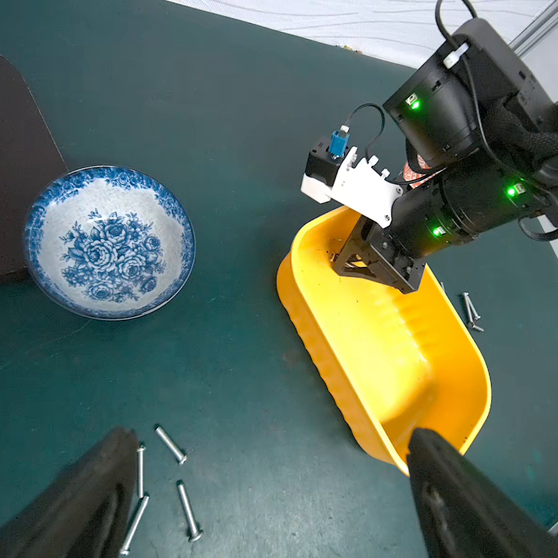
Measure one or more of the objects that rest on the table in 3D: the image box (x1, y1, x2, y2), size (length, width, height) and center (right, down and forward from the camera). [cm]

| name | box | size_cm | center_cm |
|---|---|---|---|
| blue floral bowl | [24, 166, 195, 320] | [11.1, 11.0, 5.2] | [-13.3, -2.1, 25.6] |

